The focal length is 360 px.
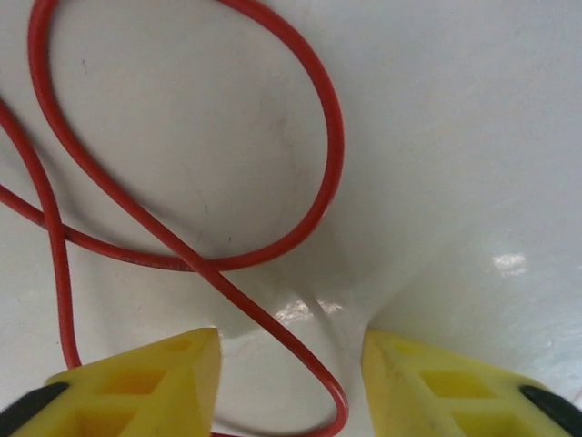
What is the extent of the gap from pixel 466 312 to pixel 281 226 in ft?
0.156

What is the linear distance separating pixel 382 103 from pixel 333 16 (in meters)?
0.018

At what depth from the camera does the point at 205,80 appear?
7.3 cm

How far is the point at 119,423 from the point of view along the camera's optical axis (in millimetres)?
61

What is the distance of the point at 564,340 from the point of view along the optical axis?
8.1 centimetres

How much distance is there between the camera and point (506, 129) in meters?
0.067

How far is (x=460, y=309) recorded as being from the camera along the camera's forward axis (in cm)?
8.3

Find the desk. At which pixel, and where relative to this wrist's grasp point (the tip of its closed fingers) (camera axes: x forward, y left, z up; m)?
(455, 137), offset (-0.025, -0.031, 0.049)

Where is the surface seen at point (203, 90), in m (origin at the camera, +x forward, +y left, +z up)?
(0.074, 0.018, 0.026)

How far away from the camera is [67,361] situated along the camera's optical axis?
103mm

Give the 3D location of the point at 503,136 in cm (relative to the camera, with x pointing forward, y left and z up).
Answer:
(6.8, -4.1, 1.6)

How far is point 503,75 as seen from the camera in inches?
2.51

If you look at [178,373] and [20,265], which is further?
[20,265]

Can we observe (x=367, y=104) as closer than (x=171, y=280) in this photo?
Yes

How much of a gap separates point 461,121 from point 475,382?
0.163 feet

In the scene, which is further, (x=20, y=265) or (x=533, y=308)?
(x=20, y=265)

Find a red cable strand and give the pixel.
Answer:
[333,137]

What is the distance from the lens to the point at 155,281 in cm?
9.4
